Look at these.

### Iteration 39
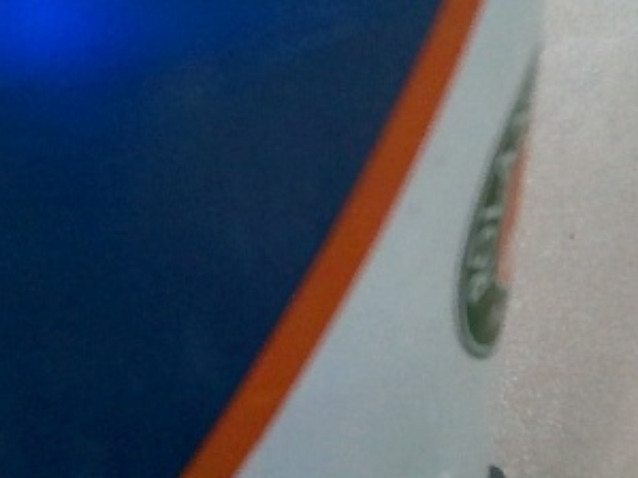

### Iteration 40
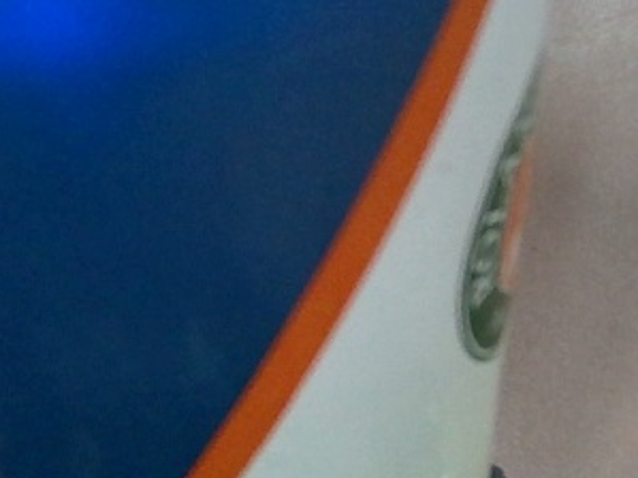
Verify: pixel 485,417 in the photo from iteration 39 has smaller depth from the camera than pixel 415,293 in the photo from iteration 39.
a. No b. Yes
a
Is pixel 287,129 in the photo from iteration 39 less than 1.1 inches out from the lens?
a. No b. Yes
a
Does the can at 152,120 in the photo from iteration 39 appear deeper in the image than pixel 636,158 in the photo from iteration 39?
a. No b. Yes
a
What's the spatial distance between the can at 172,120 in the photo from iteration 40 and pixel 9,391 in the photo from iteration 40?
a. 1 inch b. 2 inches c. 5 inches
a
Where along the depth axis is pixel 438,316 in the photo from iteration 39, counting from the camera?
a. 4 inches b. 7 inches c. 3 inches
c
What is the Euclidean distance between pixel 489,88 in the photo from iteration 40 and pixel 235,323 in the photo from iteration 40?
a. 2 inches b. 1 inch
b
